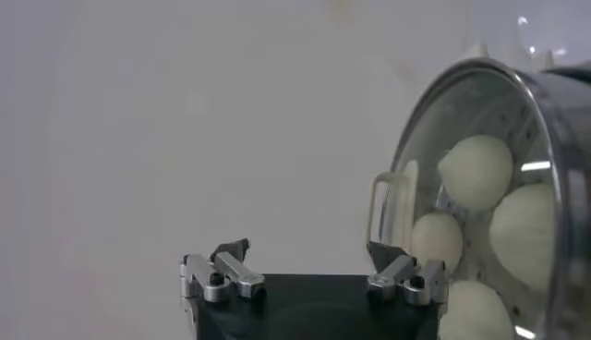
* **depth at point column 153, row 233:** 623mm
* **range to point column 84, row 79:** 646mm
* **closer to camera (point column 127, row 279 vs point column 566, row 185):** point column 566, row 185
